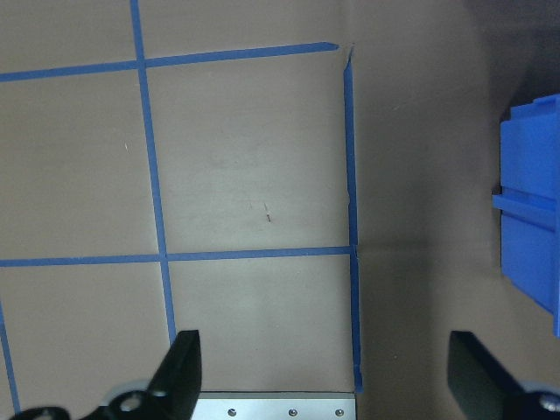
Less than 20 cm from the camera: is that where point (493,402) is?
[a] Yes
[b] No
a
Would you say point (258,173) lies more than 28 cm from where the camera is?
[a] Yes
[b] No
a
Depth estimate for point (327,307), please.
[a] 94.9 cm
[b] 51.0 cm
b
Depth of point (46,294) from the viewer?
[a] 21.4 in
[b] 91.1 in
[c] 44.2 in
a
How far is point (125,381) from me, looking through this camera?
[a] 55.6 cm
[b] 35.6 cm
a
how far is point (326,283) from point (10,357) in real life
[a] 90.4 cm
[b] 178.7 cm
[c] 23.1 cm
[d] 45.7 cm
d
